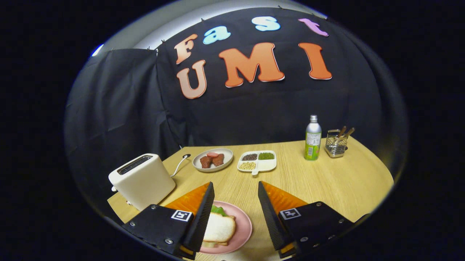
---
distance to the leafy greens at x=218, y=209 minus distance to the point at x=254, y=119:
-49.9cm
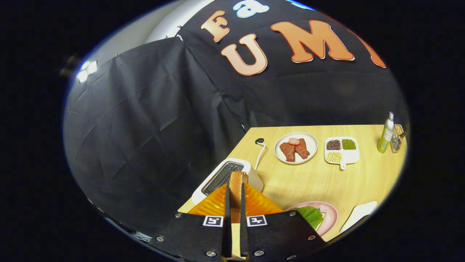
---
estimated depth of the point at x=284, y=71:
54.8cm
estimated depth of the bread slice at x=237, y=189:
13.4cm
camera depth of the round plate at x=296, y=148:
48.4cm
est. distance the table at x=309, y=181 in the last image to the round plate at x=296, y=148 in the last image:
19.2cm
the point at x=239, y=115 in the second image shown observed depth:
112.4cm
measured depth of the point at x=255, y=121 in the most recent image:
110.4cm
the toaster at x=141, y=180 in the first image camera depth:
24.3cm
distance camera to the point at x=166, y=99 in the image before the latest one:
100.3cm
